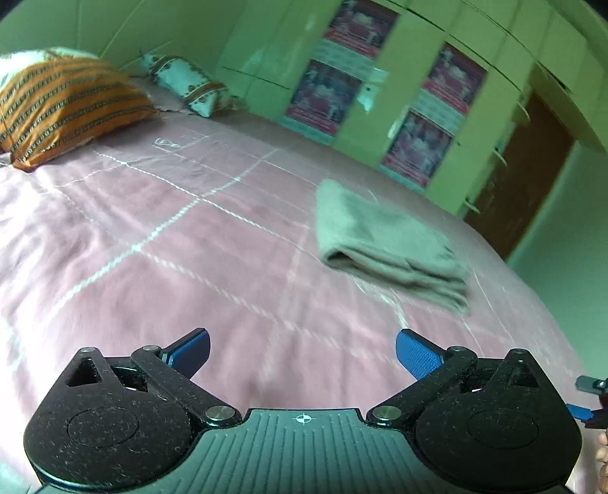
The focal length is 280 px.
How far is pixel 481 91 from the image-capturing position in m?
1.624

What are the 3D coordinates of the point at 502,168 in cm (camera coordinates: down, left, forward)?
(-88.8, -188.7, 224.4)

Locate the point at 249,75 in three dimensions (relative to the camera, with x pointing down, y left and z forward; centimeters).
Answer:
(-134.2, 42.4, 176.3)

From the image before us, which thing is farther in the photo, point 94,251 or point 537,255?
point 537,255

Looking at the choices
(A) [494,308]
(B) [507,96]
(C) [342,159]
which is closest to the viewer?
(A) [494,308]

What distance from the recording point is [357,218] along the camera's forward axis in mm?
498

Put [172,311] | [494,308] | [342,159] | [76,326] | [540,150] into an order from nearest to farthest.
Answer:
[76,326]
[172,311]
[494,308]
[342,159]
[540,150]

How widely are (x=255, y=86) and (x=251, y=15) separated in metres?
0.621

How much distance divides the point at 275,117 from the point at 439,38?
55.09 inches

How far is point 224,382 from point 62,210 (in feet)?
0.875

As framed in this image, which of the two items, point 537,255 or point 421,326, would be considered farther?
point 537,255

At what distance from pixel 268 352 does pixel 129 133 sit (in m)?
0.557

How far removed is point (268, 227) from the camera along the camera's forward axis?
1.367ft

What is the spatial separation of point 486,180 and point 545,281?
46.21 inches

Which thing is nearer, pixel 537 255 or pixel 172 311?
pixel 172 311

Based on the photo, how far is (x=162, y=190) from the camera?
1.226 feet

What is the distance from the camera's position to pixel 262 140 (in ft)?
2.859

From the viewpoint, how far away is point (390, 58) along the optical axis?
1.623 metres

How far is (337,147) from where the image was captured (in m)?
1.964

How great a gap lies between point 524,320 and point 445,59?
6.271ft

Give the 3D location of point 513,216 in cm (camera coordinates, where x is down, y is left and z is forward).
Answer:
(-46.1, -214.2, 244.1)

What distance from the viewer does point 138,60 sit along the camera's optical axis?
831 millimetres

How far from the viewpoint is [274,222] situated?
438 mm
